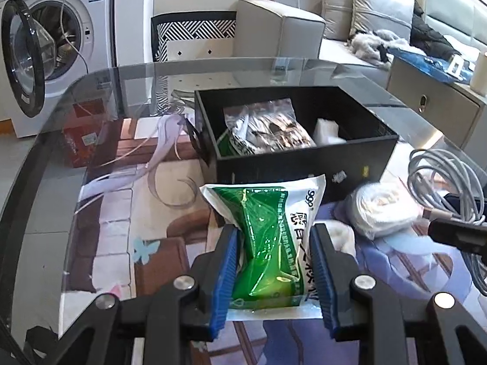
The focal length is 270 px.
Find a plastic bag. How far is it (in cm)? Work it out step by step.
Position in the image: (259, 127)
Edge pixels: (228, 133), (298, 122)
Apparent size = sqrt((298 - 228)**2 + (133 - 122)**2) = 71 px
Actual size ~ 7.1 cm
Depth = focal length * actual size / apparent size = 270 * 7.1 / 71 = 27.0 cm
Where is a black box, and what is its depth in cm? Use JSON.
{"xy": [348, 164], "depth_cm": 23.6}
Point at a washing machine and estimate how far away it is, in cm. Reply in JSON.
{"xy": [89, 34], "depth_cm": 79.8}
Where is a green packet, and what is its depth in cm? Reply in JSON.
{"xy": [273, 215], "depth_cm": 12.6}
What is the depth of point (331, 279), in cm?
8.3
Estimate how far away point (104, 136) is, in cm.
30.0
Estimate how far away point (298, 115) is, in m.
0.32
